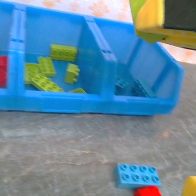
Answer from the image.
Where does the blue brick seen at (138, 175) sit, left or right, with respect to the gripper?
Right.

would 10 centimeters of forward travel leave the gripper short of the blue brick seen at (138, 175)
Yes.

